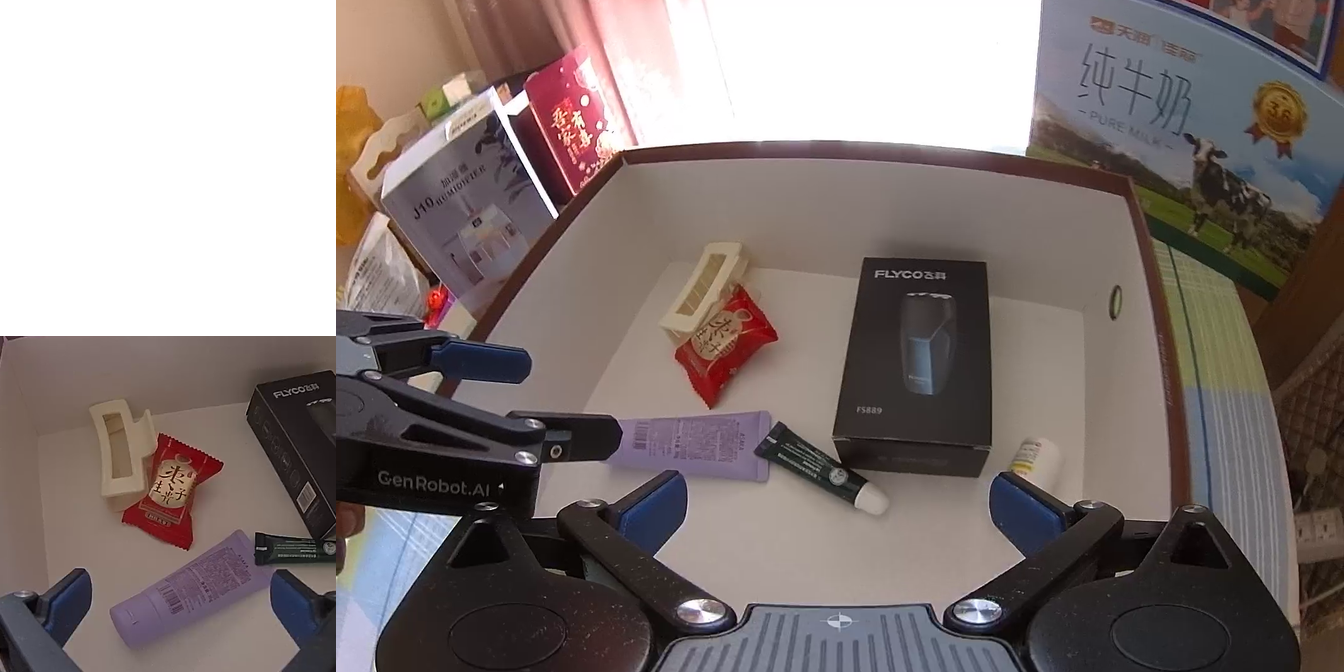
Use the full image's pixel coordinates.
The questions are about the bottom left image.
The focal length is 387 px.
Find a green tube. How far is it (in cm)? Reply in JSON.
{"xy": [303, 549], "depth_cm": 26.0}
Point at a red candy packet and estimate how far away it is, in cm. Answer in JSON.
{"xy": [172, 489], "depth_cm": 26.2}
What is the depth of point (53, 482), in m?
0.289
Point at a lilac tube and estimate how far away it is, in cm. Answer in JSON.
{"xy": [190, 590], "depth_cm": 23.0}
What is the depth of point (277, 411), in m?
0.284
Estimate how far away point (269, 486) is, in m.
0.299
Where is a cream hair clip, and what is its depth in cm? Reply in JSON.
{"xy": [117, 448], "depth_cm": 27.8}
